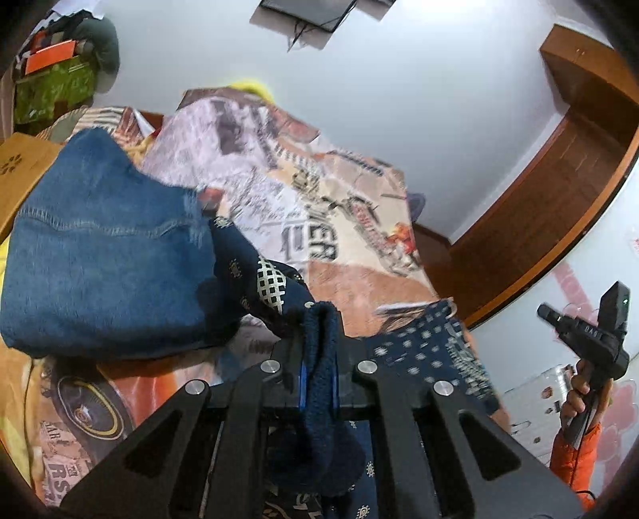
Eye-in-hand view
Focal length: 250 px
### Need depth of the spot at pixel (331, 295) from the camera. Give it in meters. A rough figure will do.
0.33

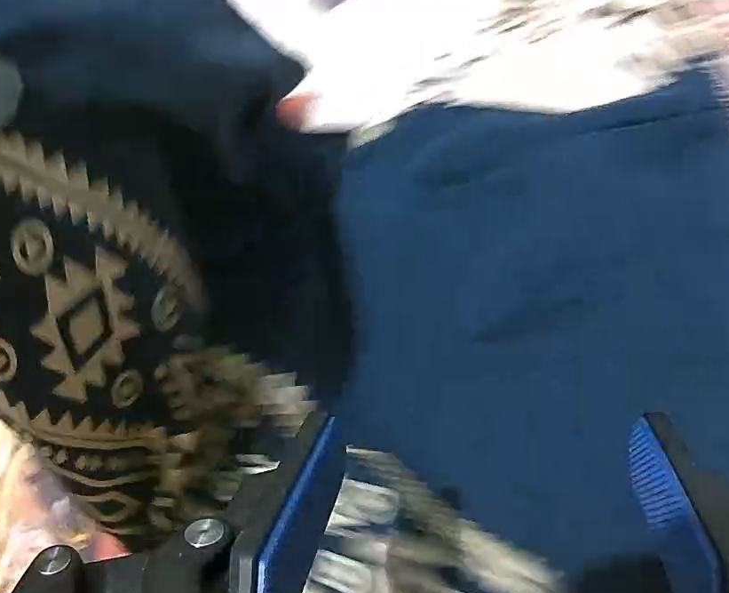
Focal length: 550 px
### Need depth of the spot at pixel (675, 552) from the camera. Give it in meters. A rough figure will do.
0.07

